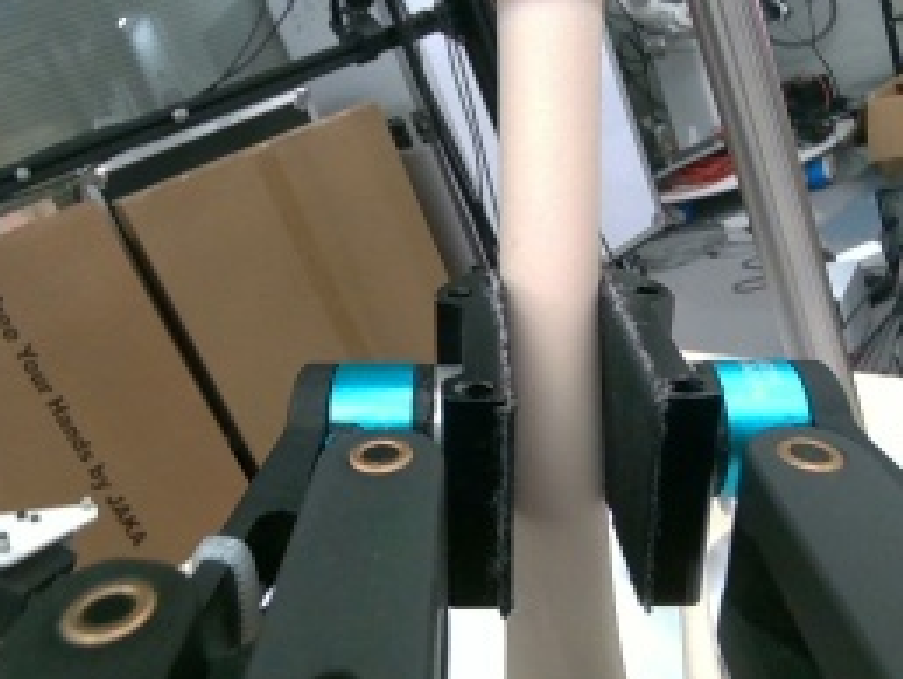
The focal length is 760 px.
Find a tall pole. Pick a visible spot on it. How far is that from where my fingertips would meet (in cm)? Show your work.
Where the fingertips would meet: pixel (529, 363), depth ≈ 11.2 cm
Tall pole: pixel (733, 113), depth ≈ 22.4 cm
Forward = object depth - fingertip depth = 22.4 - 11.2 = 11.2 cm
Right of the fingertips ≈ 6.9 cm
Down from the fingertips ≈ -6.6 cm
Distance = √(forward² + right² + down²) = √(11.2² + 6.9² + (-6.6)²) = 14.7 cm
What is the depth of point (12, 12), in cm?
241.0
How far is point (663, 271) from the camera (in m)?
2.59
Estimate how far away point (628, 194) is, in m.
2.71
